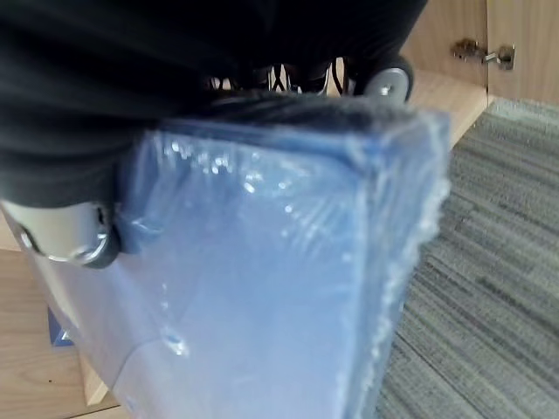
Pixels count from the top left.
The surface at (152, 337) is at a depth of 3.6 inches.
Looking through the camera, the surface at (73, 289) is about 4.1 inches away.
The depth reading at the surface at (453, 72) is 20.5 inches.
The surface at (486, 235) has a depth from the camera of 20.4 inches.
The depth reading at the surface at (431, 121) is 2.9 inches.
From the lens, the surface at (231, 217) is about 2.2 inches away.
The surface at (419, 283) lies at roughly 22.4 inches from the camera.
